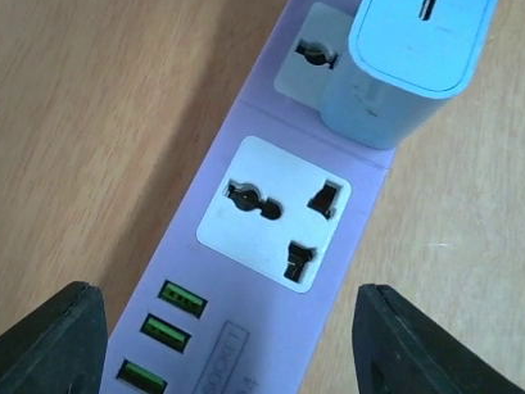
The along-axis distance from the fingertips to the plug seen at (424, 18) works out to 0.042 meters.
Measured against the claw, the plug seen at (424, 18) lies right.
